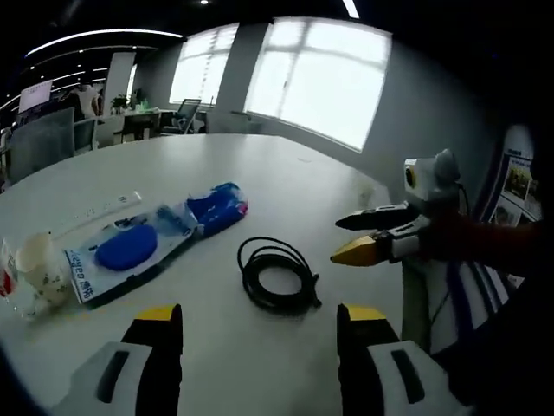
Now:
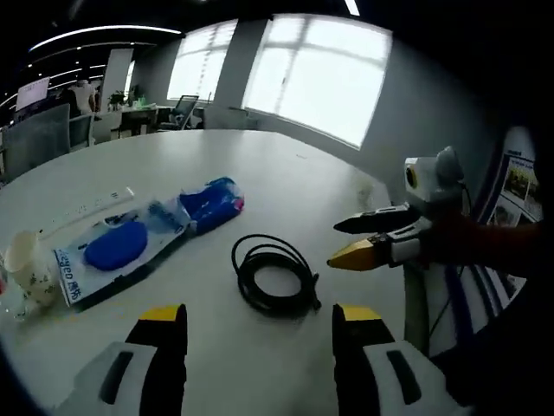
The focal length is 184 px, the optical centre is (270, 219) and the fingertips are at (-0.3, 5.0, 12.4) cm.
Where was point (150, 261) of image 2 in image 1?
[160, 261]
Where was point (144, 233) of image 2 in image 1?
[153, 236]
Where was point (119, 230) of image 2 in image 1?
[129, 233]
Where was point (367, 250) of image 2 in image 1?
[369, 247]
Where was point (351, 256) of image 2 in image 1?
[353, 253]
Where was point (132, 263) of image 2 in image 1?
[143, 264]
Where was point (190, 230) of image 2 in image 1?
[197, 233]
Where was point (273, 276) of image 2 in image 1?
[276, 276]
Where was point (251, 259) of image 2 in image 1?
[255, 260]
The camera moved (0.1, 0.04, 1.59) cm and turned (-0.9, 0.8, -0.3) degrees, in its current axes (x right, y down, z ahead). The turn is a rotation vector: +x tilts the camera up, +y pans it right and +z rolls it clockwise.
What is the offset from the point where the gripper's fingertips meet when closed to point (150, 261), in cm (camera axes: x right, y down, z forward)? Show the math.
Same point in image 1: (160, 261)
Lens distortion: too large to triangulate
Depth ≈ 21.2 cm
Right of the camera ≈ -16.8 cm
Down from the camera ≈ 5.8 cm
Offset = (right, down, depth) - fingertips = (-16.8, 5.8, 21.2) - (-0.3, 5.0, 12.4) = (-16.5, 0.8, 8.8) cm
If I closed now, would that point be between the fingertips? no
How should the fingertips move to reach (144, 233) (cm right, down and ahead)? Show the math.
Same point in image 1: (153, 236)
Lens distortion: too large to triangulate
Depth ≈ 23.7 cm
Right of the camera ≈ -19.7 cm
Down from the camera ≈ 2.2 cm
Offset = (right, down, depth) - fingertips = (-19.7, 2.2, 23.7) - (-0.3, 5.0, 12.4) = (-19.4, -2.8, 11.3) cm
If I closed now, would that point be between the fingertips? no
